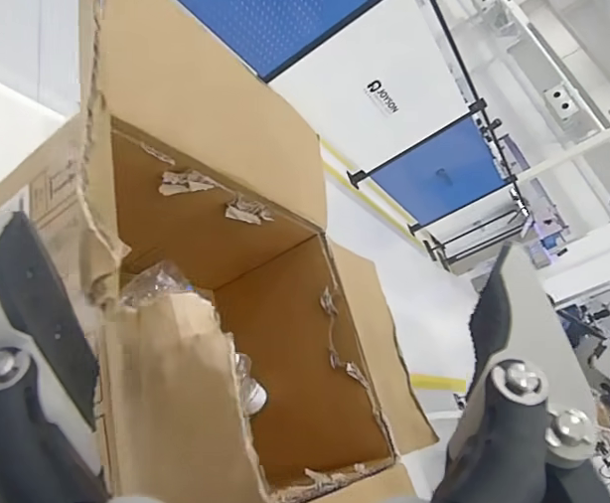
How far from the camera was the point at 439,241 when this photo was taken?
5601mm

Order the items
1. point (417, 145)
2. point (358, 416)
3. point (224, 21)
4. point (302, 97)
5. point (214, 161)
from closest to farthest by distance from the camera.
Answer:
1. point (214, 161)
2. point (358, 416)
3. point (224, 21)
4. point (302, 97)
5. point (417, 145)

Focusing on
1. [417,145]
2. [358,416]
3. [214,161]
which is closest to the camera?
[214,161]

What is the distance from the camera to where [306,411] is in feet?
1.60

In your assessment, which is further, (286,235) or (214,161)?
(286,235)

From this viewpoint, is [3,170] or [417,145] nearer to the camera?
[3,170]

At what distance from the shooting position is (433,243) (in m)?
5.57

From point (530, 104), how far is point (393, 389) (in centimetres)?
876.3

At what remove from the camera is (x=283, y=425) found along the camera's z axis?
1.635ft

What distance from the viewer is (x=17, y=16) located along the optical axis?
4.422 ft

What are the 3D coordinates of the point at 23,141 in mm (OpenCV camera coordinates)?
(-267, -104, 423)

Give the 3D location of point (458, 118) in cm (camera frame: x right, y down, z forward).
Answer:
(112.9, -97.9, 352.8)

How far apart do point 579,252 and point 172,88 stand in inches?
276.87

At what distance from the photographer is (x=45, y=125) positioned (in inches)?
17.93

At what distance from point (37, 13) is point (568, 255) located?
664.5 centimetres

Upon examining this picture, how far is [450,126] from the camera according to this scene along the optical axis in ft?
11.78

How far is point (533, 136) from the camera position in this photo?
26.104 feet

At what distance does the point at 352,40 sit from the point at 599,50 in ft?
24.83

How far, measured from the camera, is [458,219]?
17.211 ft

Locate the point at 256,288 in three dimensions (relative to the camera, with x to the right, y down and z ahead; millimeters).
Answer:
(-55, 43, 551)

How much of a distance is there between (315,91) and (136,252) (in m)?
2.67

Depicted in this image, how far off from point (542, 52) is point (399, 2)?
22.585 feet
